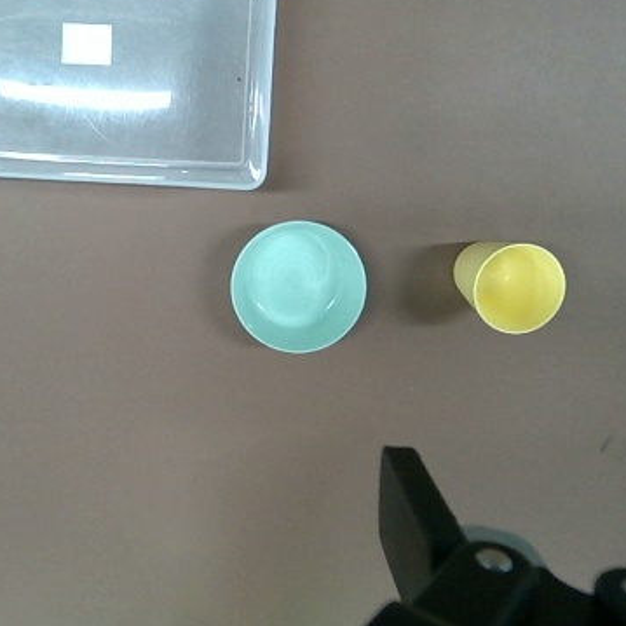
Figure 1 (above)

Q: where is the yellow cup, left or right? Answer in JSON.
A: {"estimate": "right"}
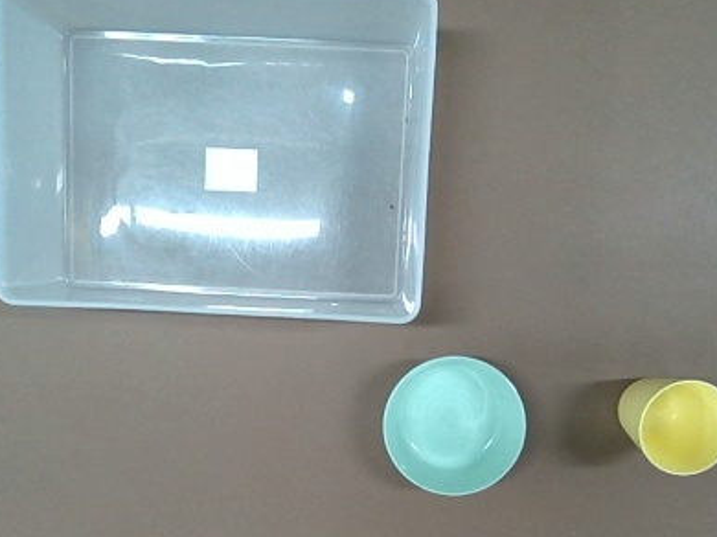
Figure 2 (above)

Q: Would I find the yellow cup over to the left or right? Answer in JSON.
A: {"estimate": "right"}
